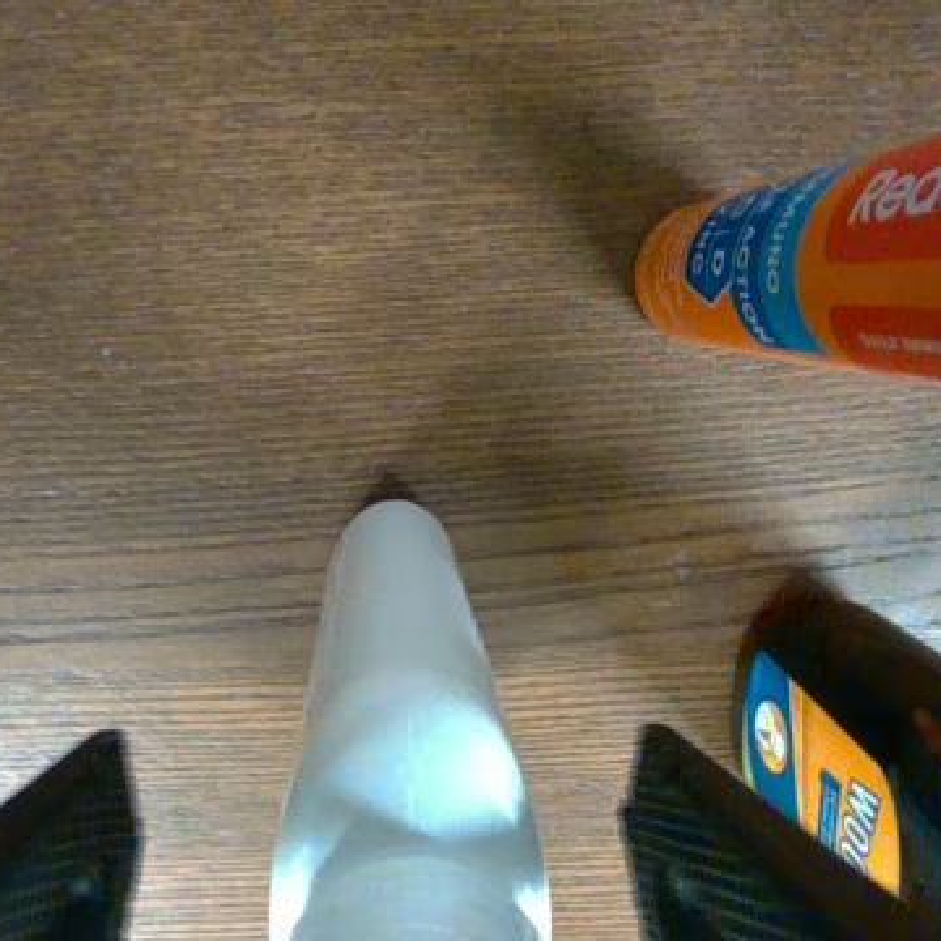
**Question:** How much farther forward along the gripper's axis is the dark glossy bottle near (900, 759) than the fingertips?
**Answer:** 1.1 inches

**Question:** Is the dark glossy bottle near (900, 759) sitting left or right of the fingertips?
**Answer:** right

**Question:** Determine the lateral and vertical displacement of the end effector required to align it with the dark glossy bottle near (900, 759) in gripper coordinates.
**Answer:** 3.2 inches right and 1.0 inches down

